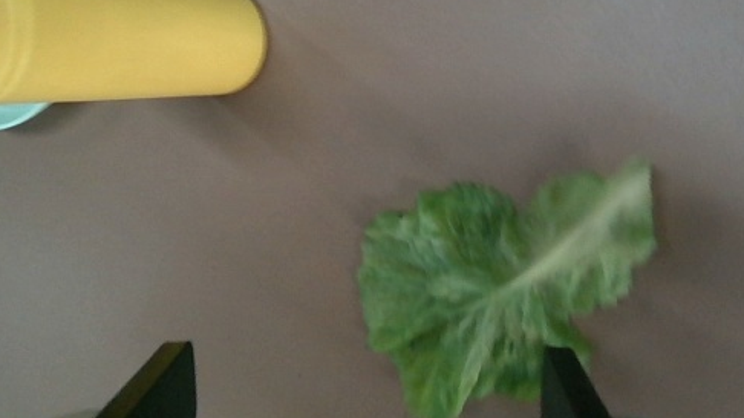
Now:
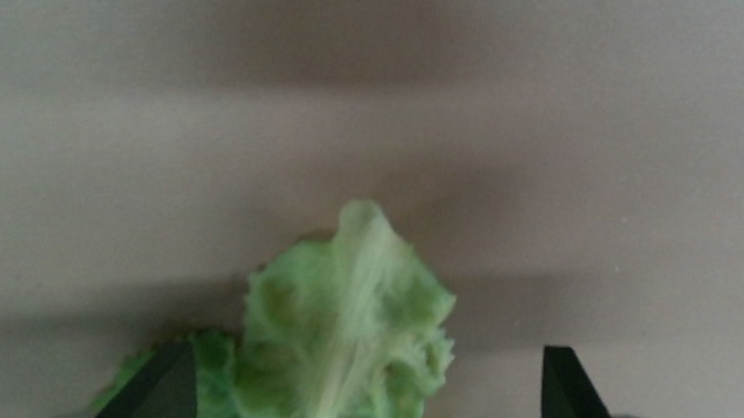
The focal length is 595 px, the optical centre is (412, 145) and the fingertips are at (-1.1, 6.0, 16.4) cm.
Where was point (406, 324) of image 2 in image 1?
[621, 243]
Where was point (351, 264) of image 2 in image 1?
[614, 187]
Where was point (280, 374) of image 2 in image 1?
[531, 235]
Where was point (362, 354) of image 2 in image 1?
[588, 241]
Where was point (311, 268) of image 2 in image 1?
[585, 187]
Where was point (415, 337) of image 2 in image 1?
[616, 259]
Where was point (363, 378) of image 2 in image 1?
[575, 260]
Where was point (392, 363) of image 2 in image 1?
[595, 265]
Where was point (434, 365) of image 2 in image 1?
[614, 286]
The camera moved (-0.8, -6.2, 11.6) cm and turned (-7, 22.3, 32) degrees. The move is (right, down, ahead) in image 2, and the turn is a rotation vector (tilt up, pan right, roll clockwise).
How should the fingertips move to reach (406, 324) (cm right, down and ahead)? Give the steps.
Same point in image 1: (621, 243)
Lens distortion: small
Corrected for the turn = (621, 243) rotated by (7, -22.3, -32) degrees = (391, 113)
Disparity in y = 113 - 324 = -211 px
Pixels from centre = 113 - 145 = -32 px
Depth = (focal length * move down - pixels from centre * move ahead) / disparity = (595 * (-6.2) - (-32) * 11.6) / (-211) = (-3689 - (-371.2)) / (-211) = -3317.8 / (-211) = 15.7 cm
Right of the camera = (x - centre x) * depth / focal length = (406 - 412) * 15.7 / 595 = -0.2 cm
Down from the camera = (y - centre y) * depth / focal length = (324 - 145) * 15.7 / 595 = 4.7 cm
From the fingertips = (right, down, depth) - fingertips = (-0.2, 4.7, 15.7) - (-1.1, 6.0, 16.4) = (0.9, -1.3, -0.7) cm
Between the fingers? maybe
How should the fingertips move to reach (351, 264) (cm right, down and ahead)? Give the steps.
Same point in image 1: (614, 187)
Lens distortion: small
Corrected for the turn = (614, 187) rotated by (7, -22.3, -32) degrees = (359, 70)
Disparity in y = 70 - 264 = -194 px
Pixels from centre = 70 - 145 = -75 px
Depth = (focal length * move down - pixels from centre * move ahead) / disparity = (595 * (-6.2) - (-75) * 11.6) / (-194) = (-3689 - (-870)) / (-194) = -2819 / (-194) = 14.5 cm
Right of the camera = (x - centre x) * depth / focal length = (351 - 412) * 14.5 / 595 = -1.5 cm
Down from the camera = (y - centre y) * depth / focal length = (264 - 145) * 14.5 / 595 = 2.9 cm
From the fingertips = (right, down, depth) - fingertips = (-1.5, 2.9, 14.5) - (-1.1, 6.0, 16.4) = (-0.4, -3.1, -1.9) cm
Between the fingers? no
